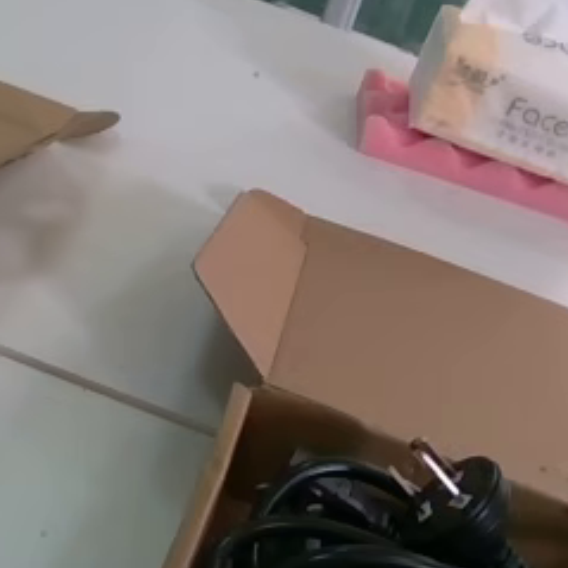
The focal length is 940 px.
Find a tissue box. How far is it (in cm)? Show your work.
Position in the image: (495, 91)
Endpoints: (515, 165), (558, 44)
Size in the image = √((558 - 515)² + (165 - 44)²) = 128 px
Real size ≈ 8.6 cm
Depth = focal length · real size / size in the image = 940 · 8.6 / 128 = 63.2 cm
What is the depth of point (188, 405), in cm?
39.9
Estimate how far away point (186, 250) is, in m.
0.498
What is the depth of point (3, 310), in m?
0.422
